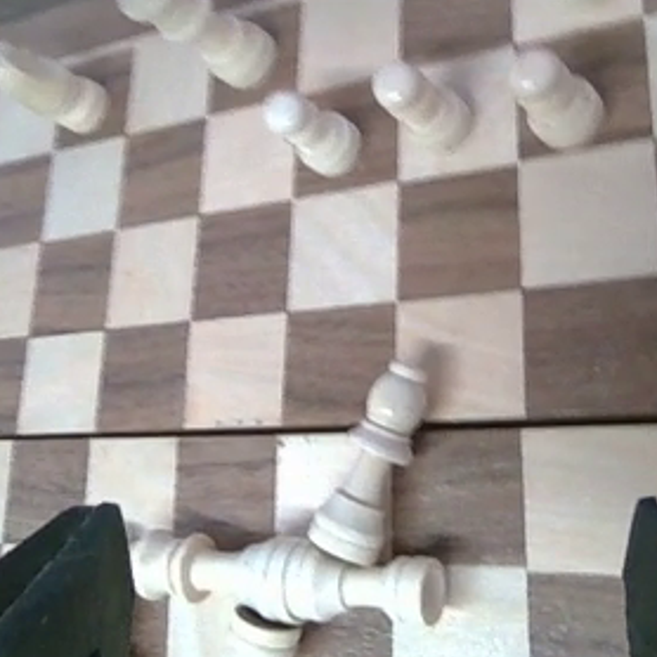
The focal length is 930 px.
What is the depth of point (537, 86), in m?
0.19
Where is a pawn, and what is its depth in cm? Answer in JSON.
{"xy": [563, 105], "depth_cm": 19.5}
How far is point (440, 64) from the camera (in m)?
0.23
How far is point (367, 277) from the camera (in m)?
0.22
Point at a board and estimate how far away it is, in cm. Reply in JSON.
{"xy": [159, 277], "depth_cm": 25.5}
